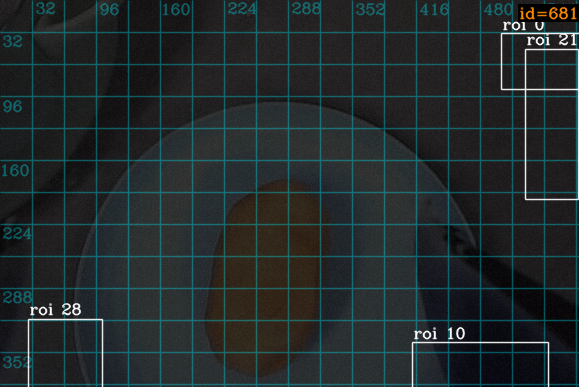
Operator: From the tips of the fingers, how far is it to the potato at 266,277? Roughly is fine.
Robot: Approximately 195 mm.
